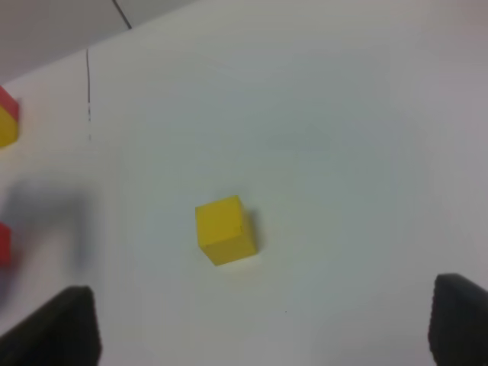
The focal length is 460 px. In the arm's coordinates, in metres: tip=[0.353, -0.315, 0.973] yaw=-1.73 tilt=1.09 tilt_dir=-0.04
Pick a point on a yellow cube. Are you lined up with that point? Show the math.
Yellow cube: pixel (224, 229)
Where the gripper would land, going straight down: below the picture
Offset right in the picture ≈ -0.068 m
Offset up in the picture ≈ 0.163 m
Picture right, in the arm's axes = (cos(yaw), sin(yaw)) = (cos(-1.73), sin(-1.73)) = (-0.159, -0.987)
Picture up, in the arm's axes = (-sin(yaw), cos(yaw)) = (0.987, -0.159)
Move = offset right × picture right + offset up × picture up = -0.068 × (-0.159, -0.987) + 0.163 × (0.987, -0.159) = (0.172, 0.041) m
Target = tip + move = (0.353, -0.315) + (0.172, 0.041) = (0.525, -0.274) m
Length of the move = √(0.172² + 0.041²) = 0.177 m
Lined up (within 0.02 m)? 0.177 ≥ 0.02, so no
